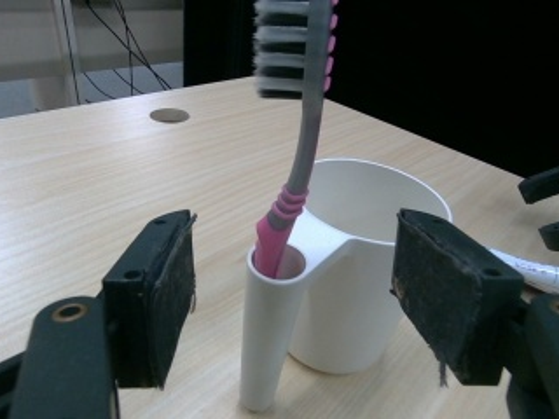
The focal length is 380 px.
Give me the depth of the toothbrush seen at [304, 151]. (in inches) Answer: Roughly 4.3 in.
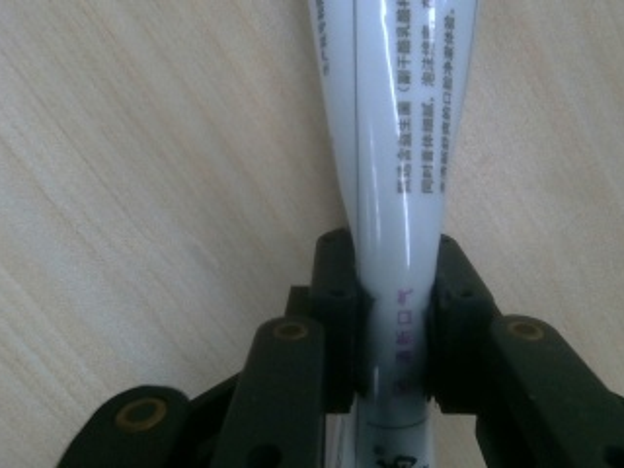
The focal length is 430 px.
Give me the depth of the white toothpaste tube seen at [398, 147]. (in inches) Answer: Roughly 2.7 in.
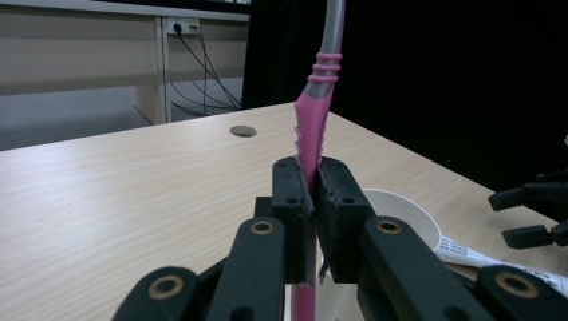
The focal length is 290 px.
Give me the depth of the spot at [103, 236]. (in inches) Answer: Roughly 11.2 in.
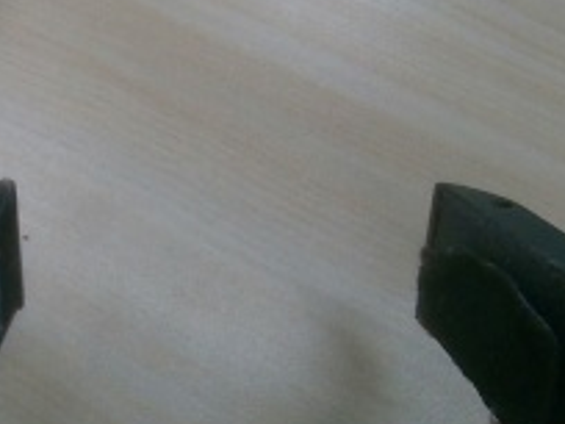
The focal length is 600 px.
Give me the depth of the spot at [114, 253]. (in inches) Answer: Roughly 4.9 in.
